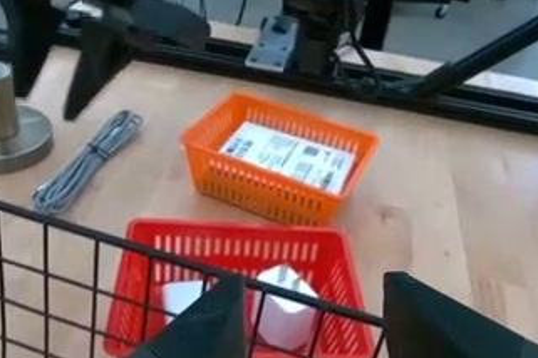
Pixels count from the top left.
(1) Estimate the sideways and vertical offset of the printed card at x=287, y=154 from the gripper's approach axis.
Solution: right: 0.5 in, down: 3.1 in
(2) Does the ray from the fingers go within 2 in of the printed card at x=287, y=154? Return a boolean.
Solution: false
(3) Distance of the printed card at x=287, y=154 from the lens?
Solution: 19.8 in
